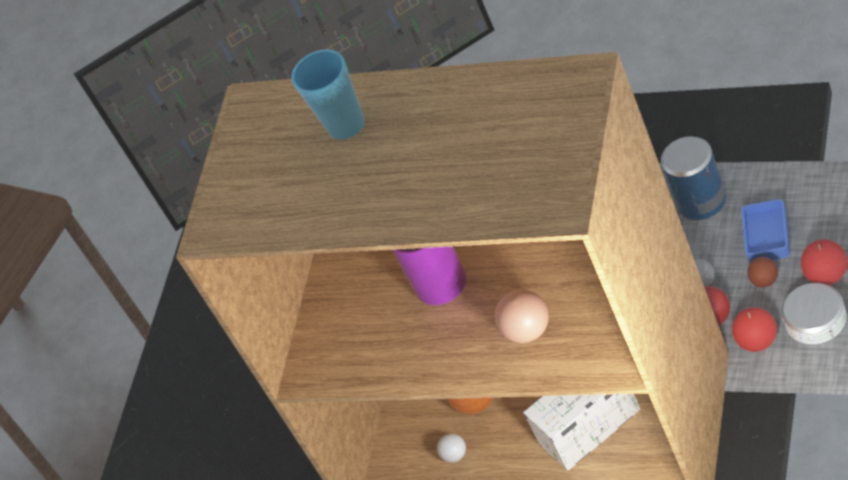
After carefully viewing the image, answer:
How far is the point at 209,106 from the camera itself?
319.4 centimetres

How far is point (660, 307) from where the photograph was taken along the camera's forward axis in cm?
268.3

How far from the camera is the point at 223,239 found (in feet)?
8.455

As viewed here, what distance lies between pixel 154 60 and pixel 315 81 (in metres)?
0.561

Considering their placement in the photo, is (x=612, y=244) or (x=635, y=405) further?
(x=635, y=405)

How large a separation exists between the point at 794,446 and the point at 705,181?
101.3cm

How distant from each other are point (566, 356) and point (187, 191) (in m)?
0.810

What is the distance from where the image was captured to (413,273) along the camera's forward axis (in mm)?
2774

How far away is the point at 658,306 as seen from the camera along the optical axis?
267.4 cm

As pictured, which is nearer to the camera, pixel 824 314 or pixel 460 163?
pixel 460 163

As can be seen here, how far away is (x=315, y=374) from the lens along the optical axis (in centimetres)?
281.3

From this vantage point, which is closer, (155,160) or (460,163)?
(460,163)

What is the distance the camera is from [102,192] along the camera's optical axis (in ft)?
16.312

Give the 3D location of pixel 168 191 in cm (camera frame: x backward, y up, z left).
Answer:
(-325.7, 7.2, 38.2)

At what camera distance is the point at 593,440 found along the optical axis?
297.2cm

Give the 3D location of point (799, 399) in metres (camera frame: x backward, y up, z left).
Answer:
(-4.036, -0.295, -0.695)

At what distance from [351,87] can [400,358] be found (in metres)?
0.397
